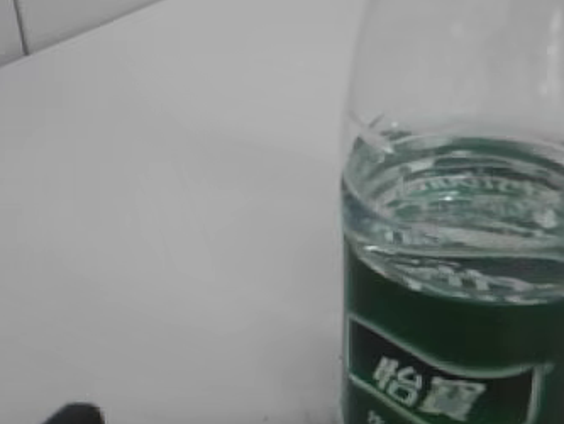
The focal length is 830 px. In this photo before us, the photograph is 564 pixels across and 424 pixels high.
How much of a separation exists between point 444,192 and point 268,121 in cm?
26.2

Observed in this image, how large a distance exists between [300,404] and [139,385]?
0.159 feet

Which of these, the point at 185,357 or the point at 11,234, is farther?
the point at 11,234

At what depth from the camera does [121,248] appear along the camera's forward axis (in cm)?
31.5

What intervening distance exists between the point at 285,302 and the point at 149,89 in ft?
0.66

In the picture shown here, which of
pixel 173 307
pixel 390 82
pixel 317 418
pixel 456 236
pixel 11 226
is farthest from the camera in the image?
pixel 390 82

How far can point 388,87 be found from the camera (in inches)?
16.33

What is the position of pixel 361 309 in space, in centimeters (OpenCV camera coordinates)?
(1.7, 2.0, 17.2)

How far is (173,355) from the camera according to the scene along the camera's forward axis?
0.26 m

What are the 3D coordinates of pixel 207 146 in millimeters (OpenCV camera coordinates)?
(-34, -30, 388)

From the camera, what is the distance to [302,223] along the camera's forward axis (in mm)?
328

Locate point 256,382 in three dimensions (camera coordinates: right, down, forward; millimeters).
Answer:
(-8, 51, 251)

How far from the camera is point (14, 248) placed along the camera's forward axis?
31.5cm

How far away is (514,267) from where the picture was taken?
152 mm

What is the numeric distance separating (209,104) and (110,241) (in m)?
0.13

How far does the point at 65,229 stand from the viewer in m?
0.33

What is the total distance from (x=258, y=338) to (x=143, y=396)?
4.2 cm

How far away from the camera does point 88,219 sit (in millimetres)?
333

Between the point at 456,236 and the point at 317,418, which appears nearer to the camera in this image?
the point at 456,236

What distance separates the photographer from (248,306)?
284 millimetres

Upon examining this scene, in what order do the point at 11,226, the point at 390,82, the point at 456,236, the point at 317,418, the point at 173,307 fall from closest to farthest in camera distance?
1. the point at 456,236
2. the point at 317,418
3. the point at 173,307
4. the point at 11,226
5. the point at 390,82

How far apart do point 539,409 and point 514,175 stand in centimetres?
5.1

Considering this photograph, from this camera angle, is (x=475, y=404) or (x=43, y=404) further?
(x=43, y=404)
